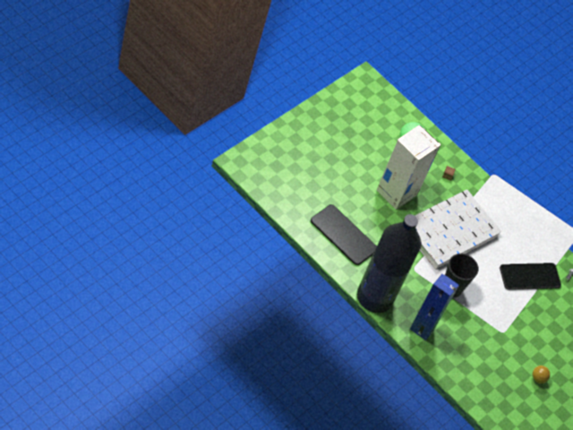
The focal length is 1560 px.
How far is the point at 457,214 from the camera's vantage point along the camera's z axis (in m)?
3.67

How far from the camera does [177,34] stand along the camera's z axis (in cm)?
451.4

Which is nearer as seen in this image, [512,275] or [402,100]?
[512,275]

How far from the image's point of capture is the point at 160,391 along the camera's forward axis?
168.10 inches

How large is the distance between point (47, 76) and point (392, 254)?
1842 millimetres

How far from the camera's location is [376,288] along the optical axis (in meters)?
3.42

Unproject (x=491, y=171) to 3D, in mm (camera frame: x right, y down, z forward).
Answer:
(651, -138, 4940)

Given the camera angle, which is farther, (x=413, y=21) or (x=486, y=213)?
(x=413, y=21)

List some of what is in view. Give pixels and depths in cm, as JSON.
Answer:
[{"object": "box", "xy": [433, 306], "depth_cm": 338.7}, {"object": "bottle", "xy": [389, 265], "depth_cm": 334.6}]

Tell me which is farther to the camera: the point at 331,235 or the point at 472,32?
the point at 472,32

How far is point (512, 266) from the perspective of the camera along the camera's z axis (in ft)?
11.94

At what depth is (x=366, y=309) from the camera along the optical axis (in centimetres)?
350.0

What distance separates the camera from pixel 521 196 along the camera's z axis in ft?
12.38

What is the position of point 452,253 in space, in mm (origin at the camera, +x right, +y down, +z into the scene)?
(384, 88, 3607)

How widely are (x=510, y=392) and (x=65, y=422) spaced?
1.31m

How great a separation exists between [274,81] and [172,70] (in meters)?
0.45

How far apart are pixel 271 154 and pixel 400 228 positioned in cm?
51.7

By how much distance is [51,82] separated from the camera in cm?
479.0
